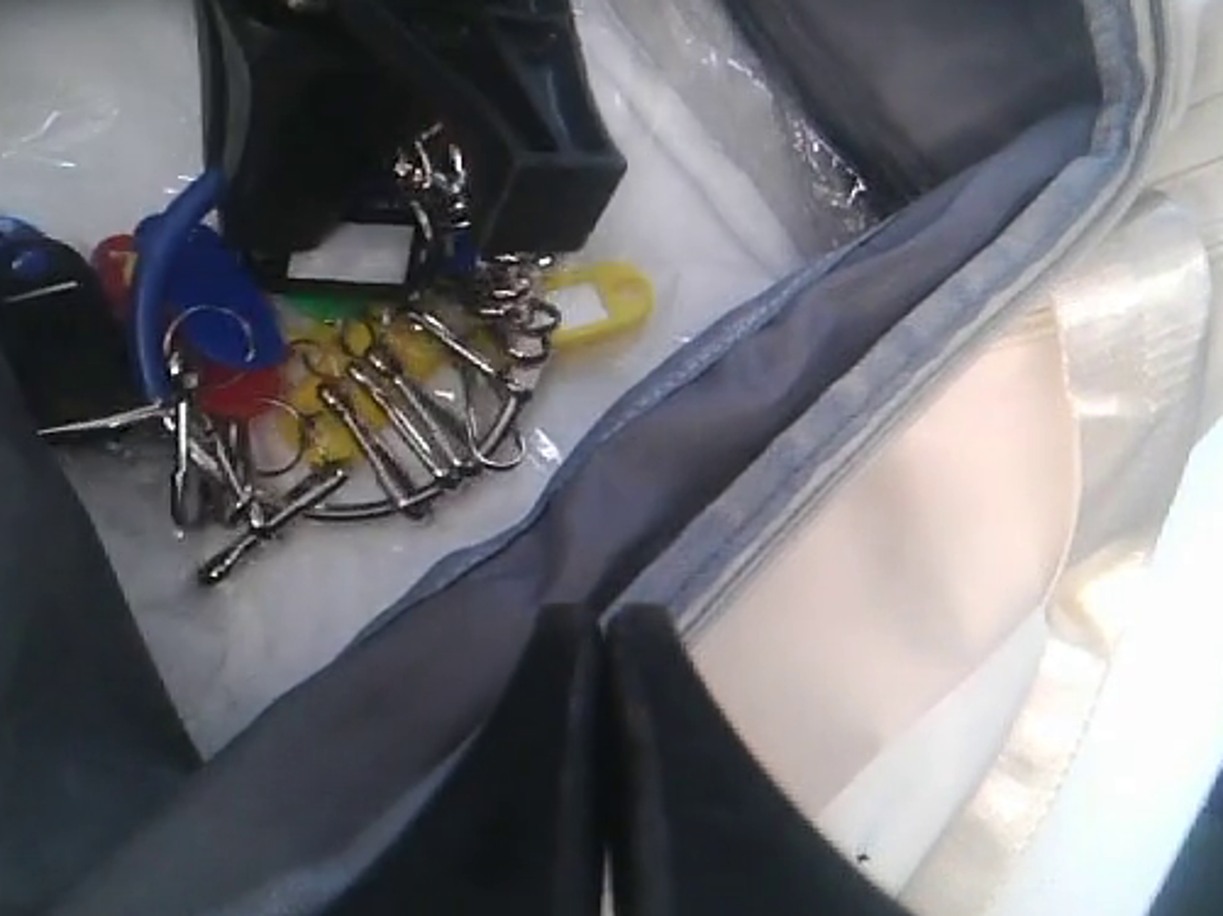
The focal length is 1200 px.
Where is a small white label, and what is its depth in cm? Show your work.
Position in the image: (362, 255)
Endpoints: (312, 251), (409, 256)
Size in the image = √((409 - 312)² + (256 - 251)²) = 97 px
Real size ≈ 2.2 cm
Distance from the camera = focal length × real size / size in the image = 1200 × 2.2 / 97 = 27.2 cm
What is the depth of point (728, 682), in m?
0.261
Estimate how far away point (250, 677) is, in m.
0.258
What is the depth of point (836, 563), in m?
0.267
